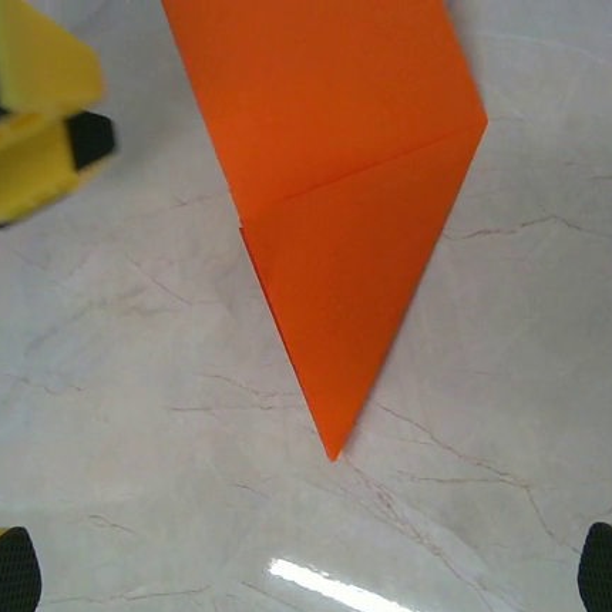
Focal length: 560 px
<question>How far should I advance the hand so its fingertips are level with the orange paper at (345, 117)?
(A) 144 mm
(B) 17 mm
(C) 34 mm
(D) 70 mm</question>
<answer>(A) 144 mm</answer>
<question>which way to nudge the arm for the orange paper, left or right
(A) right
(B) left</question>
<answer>(A) right</answer>
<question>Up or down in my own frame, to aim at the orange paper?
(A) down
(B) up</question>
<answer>(B) up</answer>
